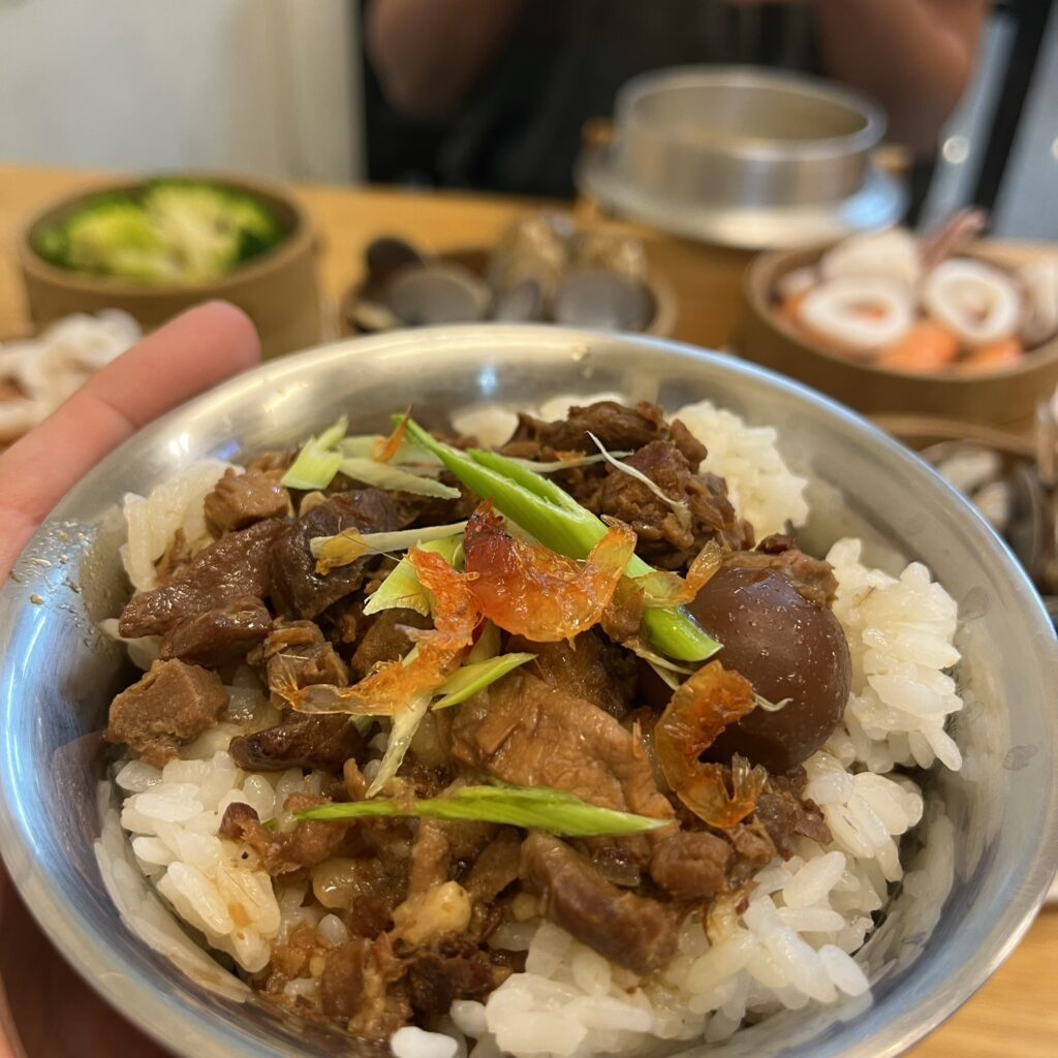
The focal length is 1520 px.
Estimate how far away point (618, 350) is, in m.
0.477
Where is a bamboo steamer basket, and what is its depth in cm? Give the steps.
Location: (152, 305)
Edge pixels: (19, 267), (315, 279)
Apparent size = √((315 - 19)² + (279 - 267)²) = 296 px
True size ≈ 12.5 cm
Depth = focal length × true size / apparent size = 1520 × 12.5 / 296 = 64.2 cm
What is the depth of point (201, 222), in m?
0.694
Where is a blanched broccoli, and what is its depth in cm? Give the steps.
Location: (164, 232)
Edge pixels: (35, 244), (278, 224)
Apparent size = √((278 - 35)² + (244 - 224)²) = 244 px
True size ≈ 10.9 cm
Depth = focal length × true size / apparent size = 1520 × 10.9 / 244 = 67.9 cm
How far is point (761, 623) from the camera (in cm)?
38.5
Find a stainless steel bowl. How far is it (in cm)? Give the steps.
Location: (744, 159)
Edge pixels: (588, 149), (896, 187)
Apparent size = √((896 - 588)² + (187 - 149)²) = 310 px
True size ≈ 16.1 cm
Depth = focal length × true size / apparent size = 1520 × 16.1 / 310 = 78.9 cm
